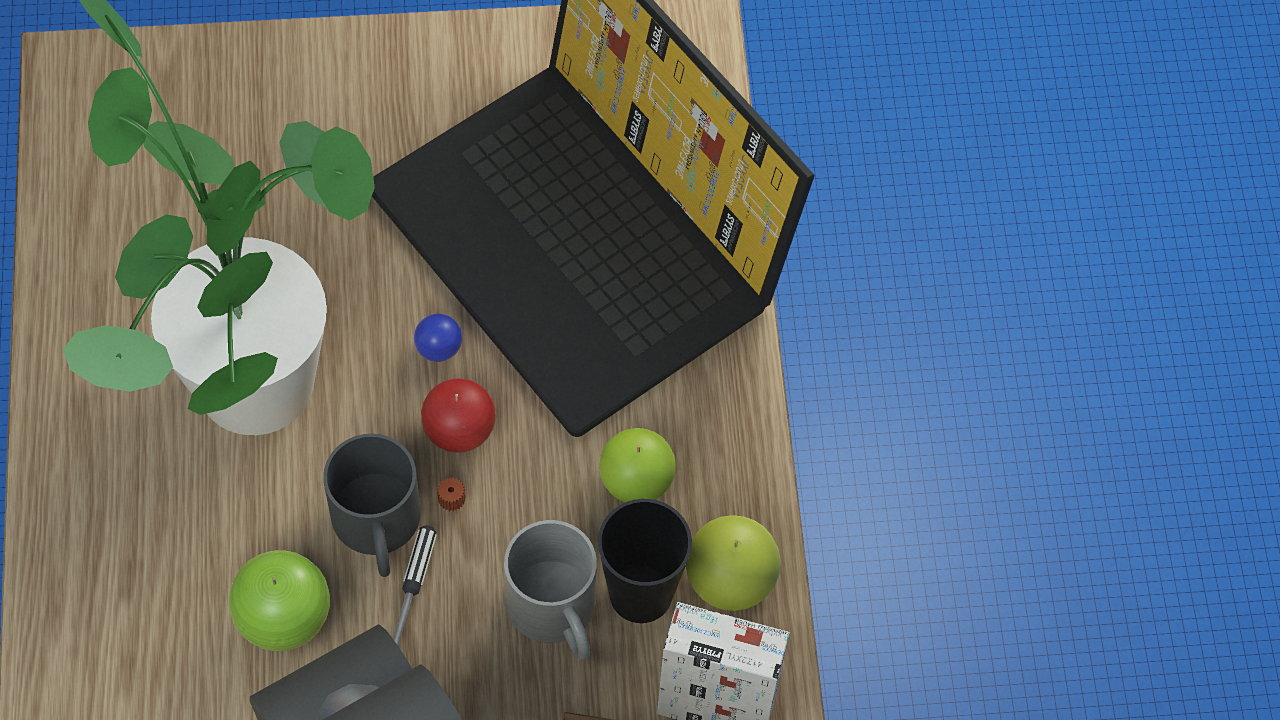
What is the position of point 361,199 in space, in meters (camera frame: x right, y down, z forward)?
(-0.205, -0.118, 1.876)

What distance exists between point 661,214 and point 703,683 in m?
0.492

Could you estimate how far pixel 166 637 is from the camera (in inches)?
84.42

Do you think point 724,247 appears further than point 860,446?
No

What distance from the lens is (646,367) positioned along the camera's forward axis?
2.259m

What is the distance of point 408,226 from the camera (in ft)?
7.602

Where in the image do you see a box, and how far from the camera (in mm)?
[719,667], 1990 mm

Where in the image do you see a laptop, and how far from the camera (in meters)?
(605, 210), 2.329 meters

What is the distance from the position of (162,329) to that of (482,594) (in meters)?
0.349

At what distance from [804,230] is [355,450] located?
3.649 feet

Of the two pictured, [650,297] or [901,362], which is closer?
[650,297]

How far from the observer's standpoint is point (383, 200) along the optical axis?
2.329 metres

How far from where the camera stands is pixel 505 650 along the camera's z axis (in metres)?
2.147

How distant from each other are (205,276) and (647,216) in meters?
0.417

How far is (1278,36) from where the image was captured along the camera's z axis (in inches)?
130.16

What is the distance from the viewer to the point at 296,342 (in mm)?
2126

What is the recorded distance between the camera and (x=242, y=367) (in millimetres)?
1985

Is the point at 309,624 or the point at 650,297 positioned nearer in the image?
the point at 309,624

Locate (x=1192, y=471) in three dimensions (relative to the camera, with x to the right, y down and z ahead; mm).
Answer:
(653, 132, 3020)
